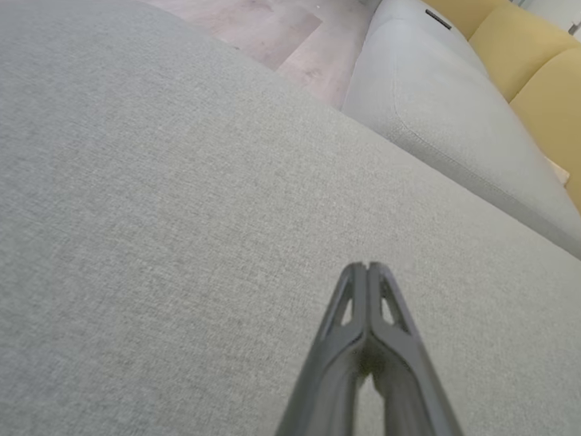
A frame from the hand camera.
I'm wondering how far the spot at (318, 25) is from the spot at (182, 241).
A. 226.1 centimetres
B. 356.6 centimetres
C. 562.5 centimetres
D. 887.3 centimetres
A. 226.1 centimetres
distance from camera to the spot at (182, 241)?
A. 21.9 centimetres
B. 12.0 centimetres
A. 21.9 centimetres
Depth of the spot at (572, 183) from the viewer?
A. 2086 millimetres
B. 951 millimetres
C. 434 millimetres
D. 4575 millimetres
B. 951 millimetres
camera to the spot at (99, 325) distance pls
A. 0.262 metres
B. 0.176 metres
B. 0.176 metres
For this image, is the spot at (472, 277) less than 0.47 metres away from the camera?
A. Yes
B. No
A. Yes
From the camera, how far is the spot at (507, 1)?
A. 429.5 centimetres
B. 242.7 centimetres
B. 242.7 centimetres
